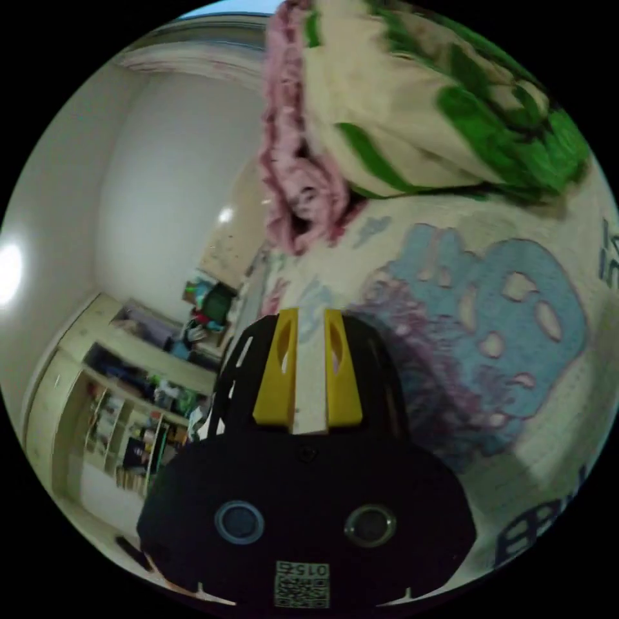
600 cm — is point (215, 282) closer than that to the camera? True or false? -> true
